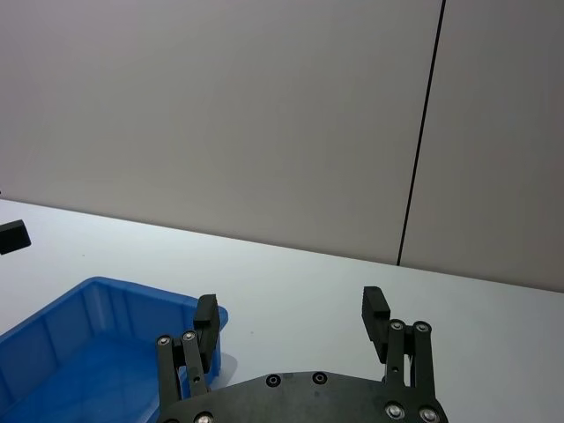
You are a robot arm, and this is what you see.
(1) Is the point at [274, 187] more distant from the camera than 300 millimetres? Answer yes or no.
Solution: Yes.
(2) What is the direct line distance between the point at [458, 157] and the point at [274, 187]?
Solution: 280 millimetres.
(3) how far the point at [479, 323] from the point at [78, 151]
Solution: 733 millimetres.
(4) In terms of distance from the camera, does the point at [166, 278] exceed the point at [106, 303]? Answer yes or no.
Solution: Yes.
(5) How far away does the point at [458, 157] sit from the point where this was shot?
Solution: 482 millimetres.
